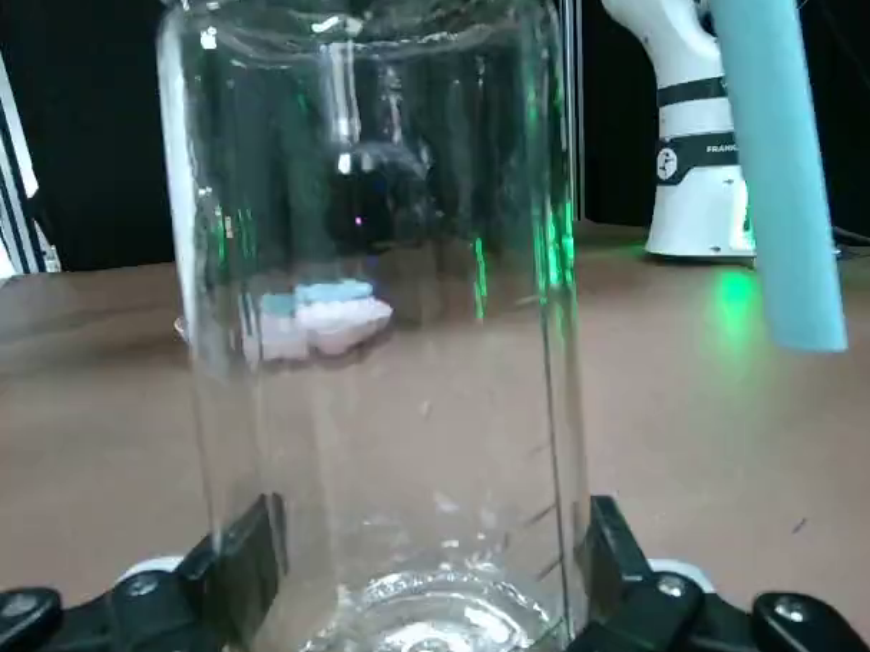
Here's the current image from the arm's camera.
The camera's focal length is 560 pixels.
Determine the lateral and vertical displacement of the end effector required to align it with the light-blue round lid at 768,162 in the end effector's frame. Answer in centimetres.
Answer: 7.0 centimetres to the right, 8.8 centimetres up
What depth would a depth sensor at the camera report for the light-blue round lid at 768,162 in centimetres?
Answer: 11.1 centimetres
